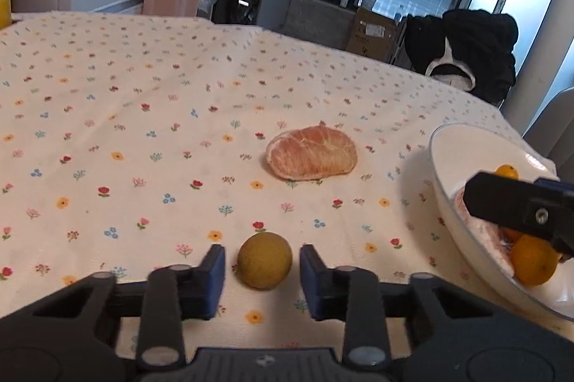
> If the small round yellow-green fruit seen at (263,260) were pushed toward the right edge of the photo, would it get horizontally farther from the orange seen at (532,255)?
no
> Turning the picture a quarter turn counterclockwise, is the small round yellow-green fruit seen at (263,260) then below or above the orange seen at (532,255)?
below
